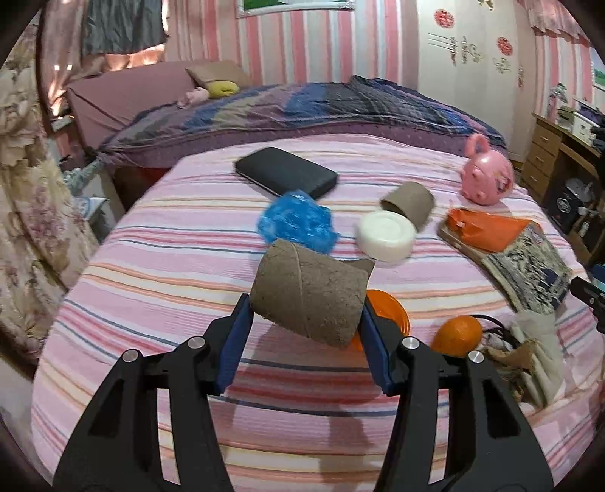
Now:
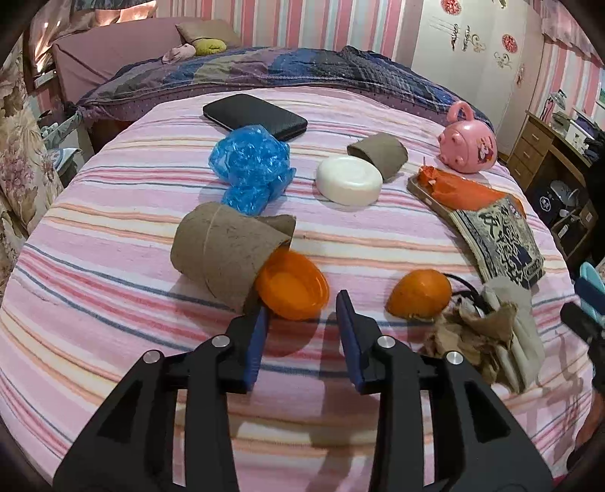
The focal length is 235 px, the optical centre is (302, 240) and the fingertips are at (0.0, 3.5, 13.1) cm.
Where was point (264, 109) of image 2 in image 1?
[294, 164]
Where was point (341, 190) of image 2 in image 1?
[381, 248]
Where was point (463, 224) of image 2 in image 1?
[493, 265]
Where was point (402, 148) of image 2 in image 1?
[430, 195]
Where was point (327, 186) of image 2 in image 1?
[368, 245]
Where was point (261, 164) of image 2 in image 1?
[310, 234]
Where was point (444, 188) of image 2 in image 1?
[472, 230]
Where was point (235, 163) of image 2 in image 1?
[285, 233]
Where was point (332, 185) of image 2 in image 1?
[373, 244]
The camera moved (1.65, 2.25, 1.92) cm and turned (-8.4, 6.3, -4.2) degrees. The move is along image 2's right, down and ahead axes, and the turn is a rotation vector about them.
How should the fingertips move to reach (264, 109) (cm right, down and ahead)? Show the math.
In image 1: (294, 164)
Lens distortion: too large to triangulate
Depth by eye ≈ 27.8 cm
Right of the camera ≈ -5.1 cm
Down from the camera ≈ -17.6 cm
From the fingertips = (right, down, depth) - fingertips = (-5.1, -17.6, 27.8) - (0.0, 3.5, 13.1) = (-5.1, -21.1, 14.7) cm
Between the fingers? no
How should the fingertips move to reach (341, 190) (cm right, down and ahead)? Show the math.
In image 1: (381, 248)
Lens distortion: too large to triangulate
Depth by eye ≈ 18.5 cm
Right of the camera ≈ 3.2 cm
Down from the camera ≈ -4.1 cm
From the fingertips = (right, down, depth) - fingertips = (3.2, -4.1, 18.5) - (0.0, 3.5, 13.1) = (3.2, -7.6, 5.4) cm
Between the fingers? no
